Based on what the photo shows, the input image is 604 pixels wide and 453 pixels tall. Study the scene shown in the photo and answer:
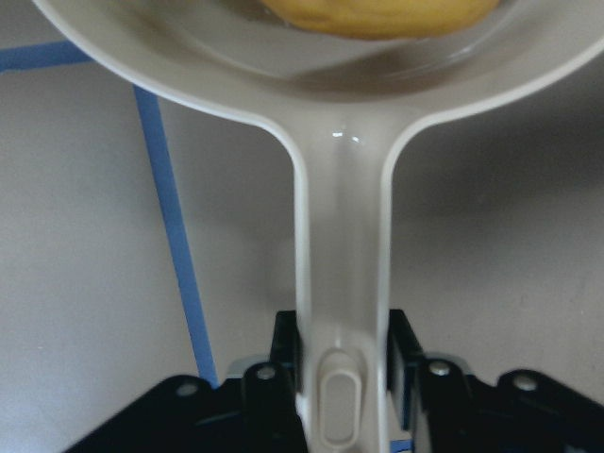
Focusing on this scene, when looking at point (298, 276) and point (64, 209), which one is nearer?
point (298, 276)

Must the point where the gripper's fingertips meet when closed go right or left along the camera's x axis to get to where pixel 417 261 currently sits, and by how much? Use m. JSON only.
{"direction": "right", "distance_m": 0.045}

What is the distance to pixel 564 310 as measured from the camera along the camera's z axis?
0.799 feet

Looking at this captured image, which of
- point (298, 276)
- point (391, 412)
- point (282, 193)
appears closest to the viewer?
point (298, 276)

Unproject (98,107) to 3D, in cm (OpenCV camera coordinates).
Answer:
(-9.5, -5.3, 19.9)

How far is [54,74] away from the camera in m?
0.193

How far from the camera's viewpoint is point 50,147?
20.5 centimetres

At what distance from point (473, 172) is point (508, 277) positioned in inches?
2.53

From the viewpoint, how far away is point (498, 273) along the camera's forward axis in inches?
9.22

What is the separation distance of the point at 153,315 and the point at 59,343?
0.057 m

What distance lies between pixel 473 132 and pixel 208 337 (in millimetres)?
175

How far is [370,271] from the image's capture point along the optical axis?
0.475 feet

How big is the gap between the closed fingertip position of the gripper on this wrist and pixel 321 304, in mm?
19

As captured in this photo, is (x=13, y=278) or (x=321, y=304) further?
(x=13, y=278)

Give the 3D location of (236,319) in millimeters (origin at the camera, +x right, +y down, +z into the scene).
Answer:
(-40, 52, 242)

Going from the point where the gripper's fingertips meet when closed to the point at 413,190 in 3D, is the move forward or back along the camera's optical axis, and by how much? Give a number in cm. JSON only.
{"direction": "forward", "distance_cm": 5.6}

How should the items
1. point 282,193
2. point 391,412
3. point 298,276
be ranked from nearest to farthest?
point 298,276 → point 282,193 → point 391,412

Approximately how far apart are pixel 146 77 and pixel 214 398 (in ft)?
0.325

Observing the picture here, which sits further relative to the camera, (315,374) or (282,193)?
(282,193)

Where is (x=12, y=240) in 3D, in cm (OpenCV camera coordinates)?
(-15.0, 0.8, 22.3)

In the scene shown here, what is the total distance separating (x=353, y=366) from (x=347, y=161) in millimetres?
68

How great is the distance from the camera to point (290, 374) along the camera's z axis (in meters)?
0.118

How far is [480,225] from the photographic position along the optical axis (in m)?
0.223

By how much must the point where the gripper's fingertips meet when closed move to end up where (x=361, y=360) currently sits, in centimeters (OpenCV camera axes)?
(0.6, 0.6, -1.3)

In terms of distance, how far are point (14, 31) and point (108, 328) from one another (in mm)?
151

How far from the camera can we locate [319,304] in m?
0.146

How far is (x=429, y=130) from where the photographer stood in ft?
0.670
